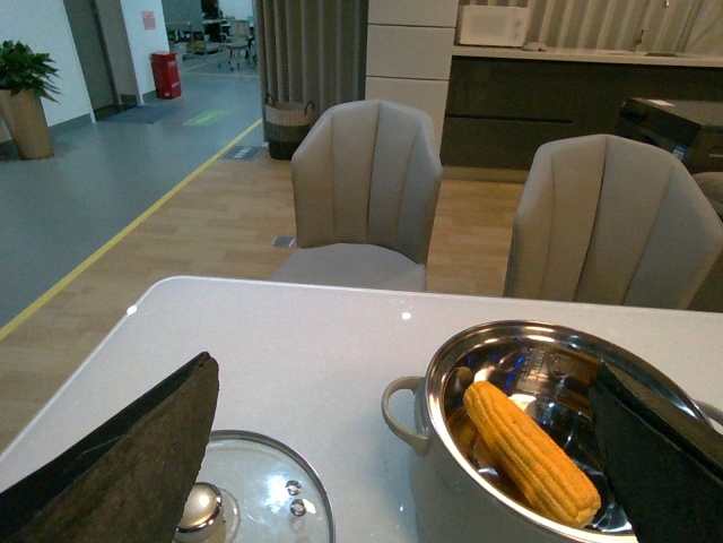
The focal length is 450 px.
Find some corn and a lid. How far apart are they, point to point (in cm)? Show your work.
Corn: at (529, 450), depth ~ 38.2 cm
Lid: at (258, 499), depth ~ 44.7 cm
Gap in the image plane ~ 25.7 cm
Depth gap = 44.7 - 38.2 = 6.5 cm
Distance = sqrt(gap in the image plane**2 + depth gap**2) = sqrt(25.7**2 + 6.5**2) = 26.5 cm
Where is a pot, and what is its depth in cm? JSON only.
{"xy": [436, 491], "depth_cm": 37.3}
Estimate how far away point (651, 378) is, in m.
0.406
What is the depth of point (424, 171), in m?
1.383
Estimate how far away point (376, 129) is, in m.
1.484
